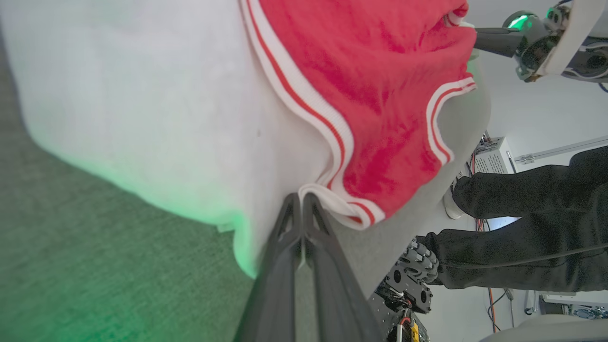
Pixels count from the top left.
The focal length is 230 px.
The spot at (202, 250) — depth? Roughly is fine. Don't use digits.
ninety-seven millimetres
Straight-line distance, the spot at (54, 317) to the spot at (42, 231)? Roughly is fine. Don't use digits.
twenty-eight millimetres
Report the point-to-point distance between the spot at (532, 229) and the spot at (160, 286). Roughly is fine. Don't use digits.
six hundred eighty-six millimetres
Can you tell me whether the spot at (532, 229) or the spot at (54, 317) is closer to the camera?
the spot at (54, 317)
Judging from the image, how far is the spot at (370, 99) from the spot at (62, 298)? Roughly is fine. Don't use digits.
one hundred sixty-nine millimetres
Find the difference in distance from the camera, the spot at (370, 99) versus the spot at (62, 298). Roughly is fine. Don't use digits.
eighty-six millimetres
